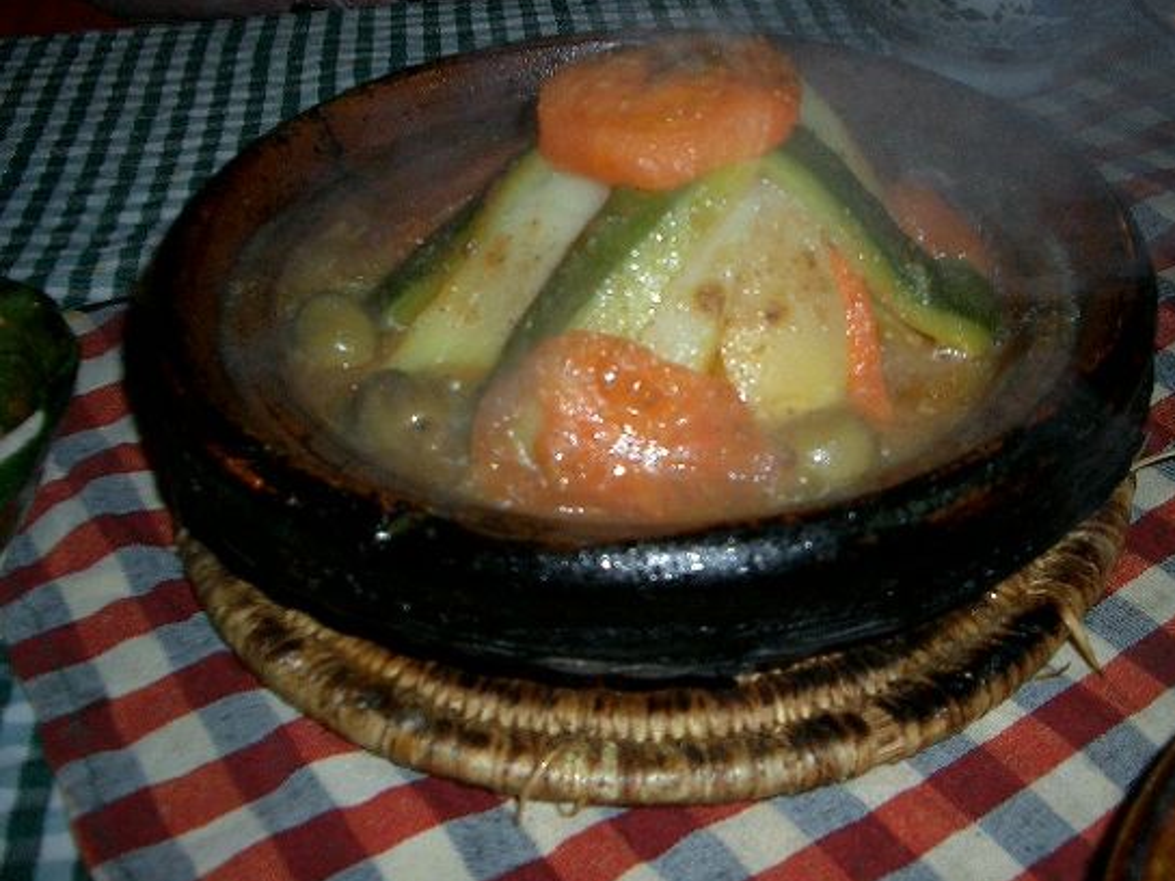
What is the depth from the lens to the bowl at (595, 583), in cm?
41.2
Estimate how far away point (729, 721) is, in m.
0.419
